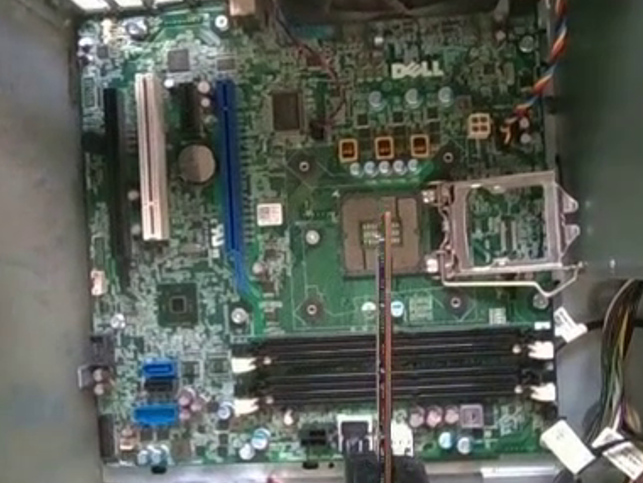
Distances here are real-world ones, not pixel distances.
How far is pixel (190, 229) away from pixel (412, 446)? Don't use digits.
Sixteen centimetres.
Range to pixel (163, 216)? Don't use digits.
Thirty-five centimetres.
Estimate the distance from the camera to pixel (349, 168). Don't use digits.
Thirty-five centimetres.
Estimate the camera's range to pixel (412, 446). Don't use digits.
Thirty-four centimetres.
